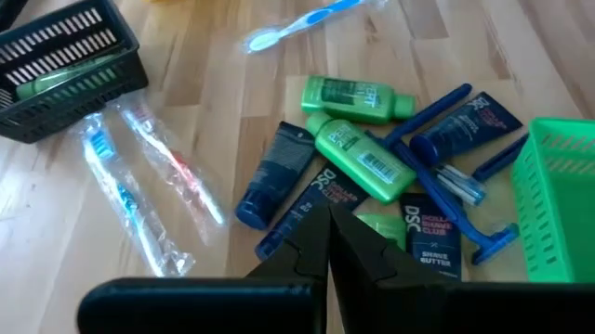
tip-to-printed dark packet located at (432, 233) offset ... Right 8.2 cm / down 5.7 cm / forward 8.5 cm
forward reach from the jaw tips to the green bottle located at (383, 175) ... 11.0 cm
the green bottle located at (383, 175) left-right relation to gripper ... Right
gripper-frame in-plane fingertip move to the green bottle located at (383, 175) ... Right 5.1 cm / down 2.4 cm
